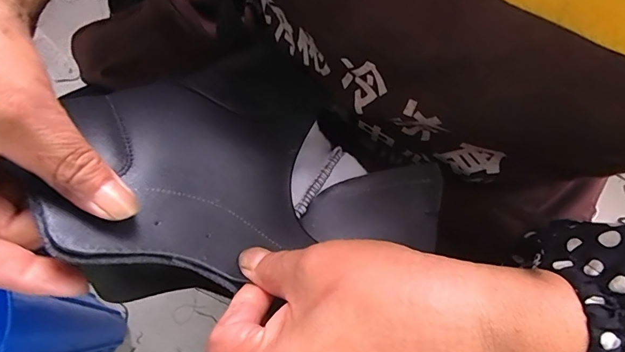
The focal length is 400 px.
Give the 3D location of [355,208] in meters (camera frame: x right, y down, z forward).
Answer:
(0.027, 0.020, 0.249)

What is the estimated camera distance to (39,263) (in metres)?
0.178

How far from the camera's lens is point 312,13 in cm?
23.2

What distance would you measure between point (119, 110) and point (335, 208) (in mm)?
134

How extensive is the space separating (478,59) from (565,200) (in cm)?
19.3

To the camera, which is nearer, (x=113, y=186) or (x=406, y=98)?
(x=113, y=186)

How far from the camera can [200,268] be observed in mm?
202

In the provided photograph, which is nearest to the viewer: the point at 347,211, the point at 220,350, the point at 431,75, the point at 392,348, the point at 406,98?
the point at 392,348

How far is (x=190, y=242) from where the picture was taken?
203 millimetres

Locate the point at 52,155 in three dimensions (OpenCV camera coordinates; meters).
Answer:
(-0.102, -0.008, 0.167)

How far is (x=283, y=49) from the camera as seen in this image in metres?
0.301

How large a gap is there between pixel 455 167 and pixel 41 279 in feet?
0.760

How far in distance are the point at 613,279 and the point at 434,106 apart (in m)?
0.113

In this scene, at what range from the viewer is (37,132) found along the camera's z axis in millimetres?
163

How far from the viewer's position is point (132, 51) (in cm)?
33.9

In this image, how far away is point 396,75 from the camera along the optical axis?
0.217 m

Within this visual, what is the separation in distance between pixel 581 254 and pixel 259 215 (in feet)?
0.520

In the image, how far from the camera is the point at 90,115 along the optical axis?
0.224 m

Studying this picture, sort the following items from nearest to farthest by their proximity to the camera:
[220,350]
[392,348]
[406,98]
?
[392,348], [220,350], [406,98]

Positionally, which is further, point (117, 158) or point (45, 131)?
point (117, 158)

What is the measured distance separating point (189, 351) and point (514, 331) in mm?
633

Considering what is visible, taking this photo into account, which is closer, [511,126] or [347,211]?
[511,126]

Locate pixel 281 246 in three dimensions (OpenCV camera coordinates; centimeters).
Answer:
(-1.7, 4.1, 22.9)
